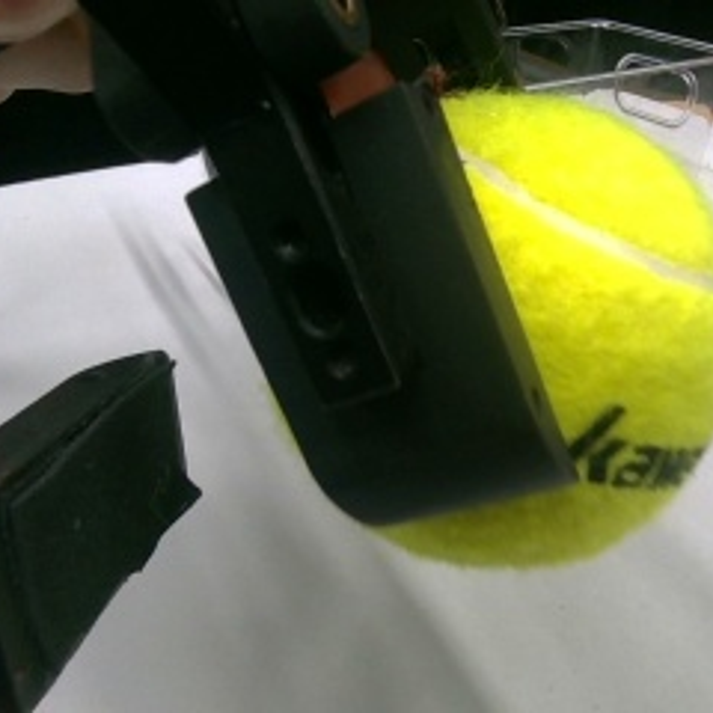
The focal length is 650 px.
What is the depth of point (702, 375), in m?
0.059
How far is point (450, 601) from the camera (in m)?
0.154
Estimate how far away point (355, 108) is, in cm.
4.5
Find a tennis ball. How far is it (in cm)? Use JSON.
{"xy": [604, 233], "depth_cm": 5.7}
